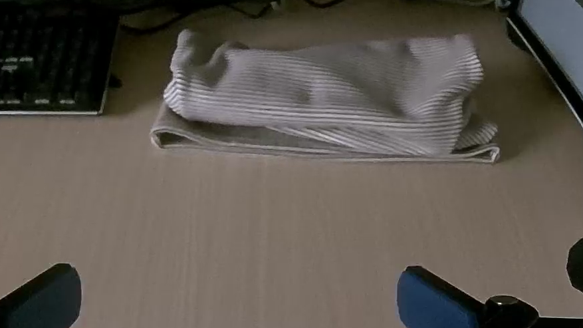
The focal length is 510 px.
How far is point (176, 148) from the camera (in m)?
0.445
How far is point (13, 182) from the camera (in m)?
0.420
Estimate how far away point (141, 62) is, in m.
0.543
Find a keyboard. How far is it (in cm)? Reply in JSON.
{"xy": [15, 62], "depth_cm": 48.9}
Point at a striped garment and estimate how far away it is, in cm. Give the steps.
Pixel: (388, 98)
Edges: (325, 157), (327, 45)
Size in pixels = √((327 − 325)² + (157 − 45)²) = 112 px
Real size ≈ 9.9 cm
Depth = focal length × real size ÷ size in pixels = 510 × 9.9 ÷ 112 = 45.1 cm
